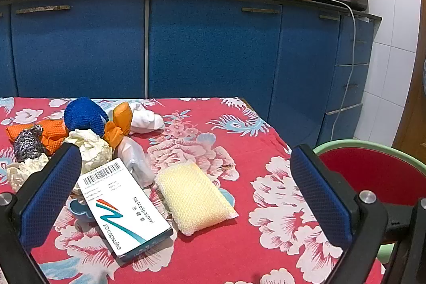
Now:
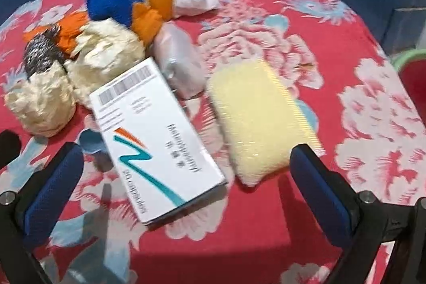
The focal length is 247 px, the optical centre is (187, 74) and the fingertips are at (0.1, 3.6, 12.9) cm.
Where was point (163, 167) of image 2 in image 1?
[131, 221]
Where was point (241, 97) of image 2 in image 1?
[180, 185]
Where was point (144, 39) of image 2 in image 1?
[112, 146]
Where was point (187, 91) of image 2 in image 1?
[142, 183]
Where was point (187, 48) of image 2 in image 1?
[141, 155]
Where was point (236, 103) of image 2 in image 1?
[176, 188]
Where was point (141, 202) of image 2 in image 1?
[116, 243]
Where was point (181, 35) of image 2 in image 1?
[137, 146]
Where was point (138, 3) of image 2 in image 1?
[108, 121]
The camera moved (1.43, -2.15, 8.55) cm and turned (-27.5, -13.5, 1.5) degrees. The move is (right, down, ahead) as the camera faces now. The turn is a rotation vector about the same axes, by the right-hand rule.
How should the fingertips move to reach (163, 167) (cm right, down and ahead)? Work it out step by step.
In image 1: (131, 221)
Lens distortion: too large to triangulate
Depth by eye ≈ 11.8 cm
Right of the camera ≈ -1.2 cm
Down from the camera ≈ 4.7 cm
From the fingertips = (right, down, depth) − fingertips = (-1.2, 4.7, 11.8) − (0.1, 3.6, 12.9) = (-1.3, 1.1, -1.1) cm
Between the fingers? yes
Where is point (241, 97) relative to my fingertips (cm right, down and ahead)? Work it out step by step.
In image 1: (180, 185)
Lens distortion: too large to triangulate
Depth by eye ≈ 15.3 cm
Right of the camera = (x − centre x) × depth ÷ focal length = (241 − 187) × 15.3 ÷ 247 = 3.3 cm
Down from the camera = (y − centre y) × depth ÷ focal length = (97 − 74) × 15.3 ÷ 247 = 1.4 cm
From the fingertips = (right, down, depth) − fingertips = (3.3, 1.4, 15.3) − (0.1, 3.6, 12.9) = (3.2, -2.2, 2.4) cm
Between the fingers? no
